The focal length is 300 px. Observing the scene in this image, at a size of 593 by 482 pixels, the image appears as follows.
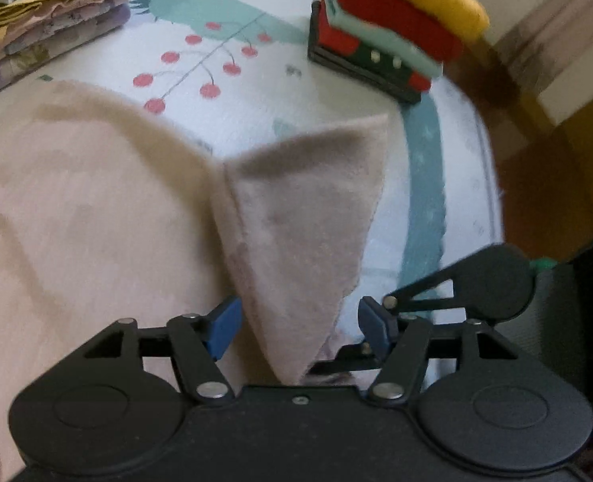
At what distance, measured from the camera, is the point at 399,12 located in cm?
27.4

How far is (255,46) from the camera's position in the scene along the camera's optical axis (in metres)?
0.340

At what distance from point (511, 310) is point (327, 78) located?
0.370m

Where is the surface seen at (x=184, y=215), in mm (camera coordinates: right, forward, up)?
(-87, 219, 20)

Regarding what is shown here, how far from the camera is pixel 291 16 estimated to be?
41.1 cm

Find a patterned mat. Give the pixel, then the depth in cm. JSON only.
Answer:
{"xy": [239, 77], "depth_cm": 30.5}

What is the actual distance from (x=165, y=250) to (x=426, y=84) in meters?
0.425

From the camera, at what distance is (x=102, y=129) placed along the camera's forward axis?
0.213 metres

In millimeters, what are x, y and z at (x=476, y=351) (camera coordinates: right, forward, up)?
(49, 67, -31)

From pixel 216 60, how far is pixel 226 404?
36.2cm

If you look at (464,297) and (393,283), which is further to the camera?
(393,283)

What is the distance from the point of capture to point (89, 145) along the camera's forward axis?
20.5cm

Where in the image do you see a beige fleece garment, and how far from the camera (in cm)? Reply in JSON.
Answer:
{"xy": [84, 225], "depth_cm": 17.6}

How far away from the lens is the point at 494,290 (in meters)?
0.123

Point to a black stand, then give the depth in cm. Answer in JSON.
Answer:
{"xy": [358, 74], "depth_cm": 38.1}

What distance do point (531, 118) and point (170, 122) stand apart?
4.933 ft

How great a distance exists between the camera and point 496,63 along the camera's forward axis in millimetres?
892

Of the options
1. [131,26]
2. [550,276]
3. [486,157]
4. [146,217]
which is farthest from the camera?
[486,157]

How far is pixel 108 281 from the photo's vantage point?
17.4 cm

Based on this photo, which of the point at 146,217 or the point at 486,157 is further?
the point at 486,157
